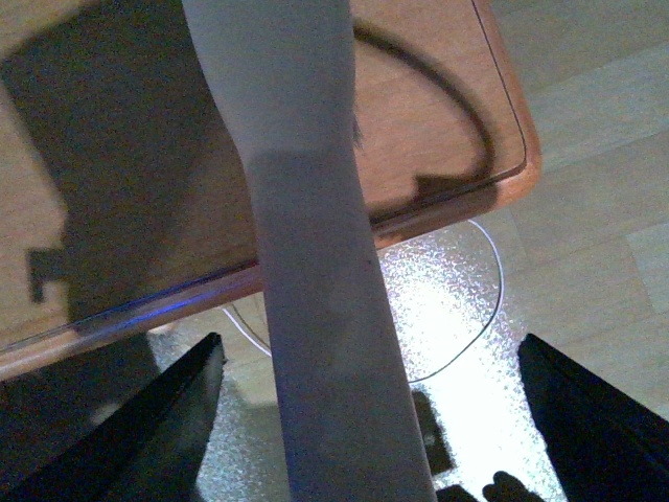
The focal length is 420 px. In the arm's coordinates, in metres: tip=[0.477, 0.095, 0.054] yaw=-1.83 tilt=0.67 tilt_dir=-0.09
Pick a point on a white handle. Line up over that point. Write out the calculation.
White handle: at (313, 261)
Where the gripper would land: (366, 349)
Gap right in the picture: about -0.011 m
Gap up in the picture: about 0.020 m
Picture right, in the arm's axes = (cos(yaw), sin(yaw)) = (cos(-1.83), sin(-1.83)) = (-0.256, -0.967)
Picture up, in the arm's axes = (-sin(yaw), cos(yaw)) = (0.967, -0.256)
Move = gap right * picture right + gap up * picture up = -0.011 * (-0.256, -0.967) + 0.020 * (0.967, -0.256) = (0.022, 0.006) m
New position = tip + move = (0.477, 0.095) + (0.022, 0.006) = (0.499, 0.101) m
Distance to move = sqrt(0.022^2 + 0.006^2) = 0.023 m
Already lined up (within 0.02 m)? 0.023 >= 0.02, so no
